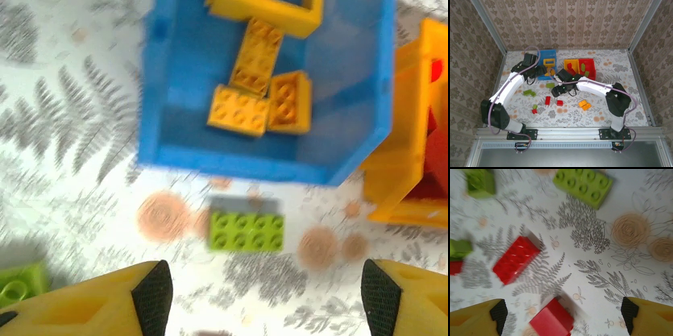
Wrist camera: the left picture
Is the green brick near [246, 230] less than 20 centimeters from the gripper's fingertips? -> Yes.
